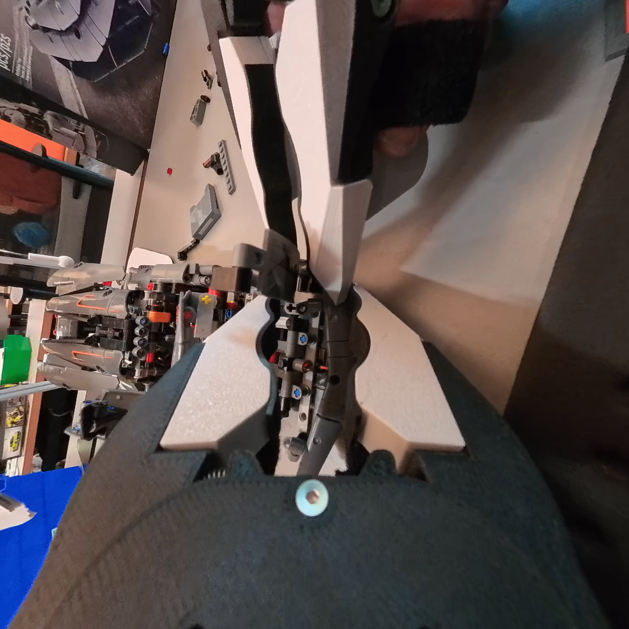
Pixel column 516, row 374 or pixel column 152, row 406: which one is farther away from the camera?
Pixel column 516, row 374.
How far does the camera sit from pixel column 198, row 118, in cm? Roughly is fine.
29 cm.
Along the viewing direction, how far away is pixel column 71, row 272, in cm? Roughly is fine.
24 cm.
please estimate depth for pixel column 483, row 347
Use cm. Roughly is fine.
11 cm.
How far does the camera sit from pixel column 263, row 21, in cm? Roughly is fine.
9 cm.
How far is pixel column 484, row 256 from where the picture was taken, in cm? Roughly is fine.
12 cm.
